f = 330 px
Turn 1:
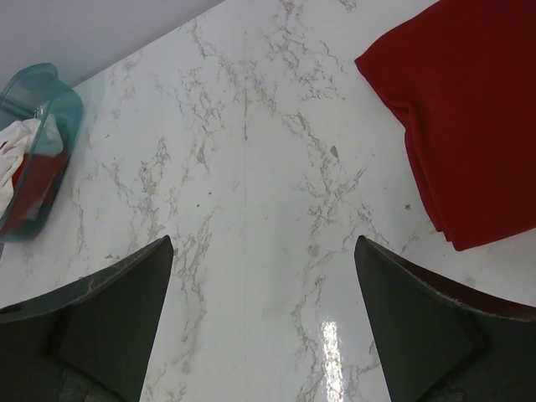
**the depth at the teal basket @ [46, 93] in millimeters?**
701 millimetres

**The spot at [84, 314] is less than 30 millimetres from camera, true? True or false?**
false

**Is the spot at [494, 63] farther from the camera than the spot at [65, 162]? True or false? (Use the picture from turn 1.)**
false

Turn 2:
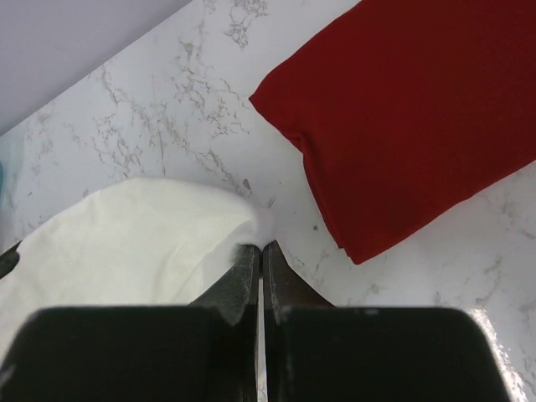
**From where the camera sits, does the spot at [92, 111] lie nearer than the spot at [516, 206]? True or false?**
false

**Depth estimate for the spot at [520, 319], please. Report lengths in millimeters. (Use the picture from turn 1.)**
57 millimetres

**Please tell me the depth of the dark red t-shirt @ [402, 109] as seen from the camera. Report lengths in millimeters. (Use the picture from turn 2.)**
267 millimetres

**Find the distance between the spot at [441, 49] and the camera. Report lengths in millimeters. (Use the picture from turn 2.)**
251 millimetres

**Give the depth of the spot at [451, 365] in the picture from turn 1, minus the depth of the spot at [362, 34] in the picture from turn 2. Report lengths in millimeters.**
-221 millimetres

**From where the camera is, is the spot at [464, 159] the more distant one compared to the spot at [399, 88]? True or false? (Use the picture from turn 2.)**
false

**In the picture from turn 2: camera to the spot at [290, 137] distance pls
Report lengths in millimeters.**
335 millimetres

